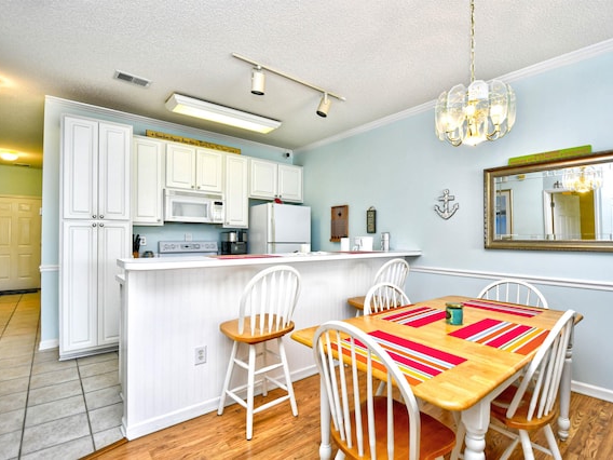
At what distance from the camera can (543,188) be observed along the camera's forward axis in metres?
2.53

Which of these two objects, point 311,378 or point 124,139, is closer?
point 311,378

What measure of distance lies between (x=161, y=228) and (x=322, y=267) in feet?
7.98

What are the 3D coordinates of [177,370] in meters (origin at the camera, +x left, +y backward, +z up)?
(0.81, -2.08, -0.90)

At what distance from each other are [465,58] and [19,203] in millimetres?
8250

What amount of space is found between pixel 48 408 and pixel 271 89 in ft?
9.95

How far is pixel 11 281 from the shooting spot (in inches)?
262

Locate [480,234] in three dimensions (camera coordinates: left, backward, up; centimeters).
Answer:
(-164, -294, -5)

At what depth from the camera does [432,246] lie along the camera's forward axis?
3.34m

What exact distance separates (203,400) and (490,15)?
10.2 ft

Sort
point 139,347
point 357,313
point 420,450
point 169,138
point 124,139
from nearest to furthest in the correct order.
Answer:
1. point 420,450
2. point 139,347
3. point 357,313
4. point 124,139
5. point 169,138

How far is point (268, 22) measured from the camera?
2121 mm

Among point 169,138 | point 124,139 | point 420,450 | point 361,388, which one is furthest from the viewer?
point 169,138

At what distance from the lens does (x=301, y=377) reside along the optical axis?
8.61ft

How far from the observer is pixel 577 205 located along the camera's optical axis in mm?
2346

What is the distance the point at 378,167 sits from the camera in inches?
155

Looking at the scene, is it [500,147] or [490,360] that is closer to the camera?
[490,360]

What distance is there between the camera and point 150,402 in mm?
1988

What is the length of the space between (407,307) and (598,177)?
176 cm

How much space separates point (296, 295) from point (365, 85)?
2.08 meters

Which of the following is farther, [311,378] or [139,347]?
[311,378]

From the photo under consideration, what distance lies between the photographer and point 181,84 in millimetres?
3048

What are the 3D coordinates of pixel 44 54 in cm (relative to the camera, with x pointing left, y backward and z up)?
(201, -257, 135)
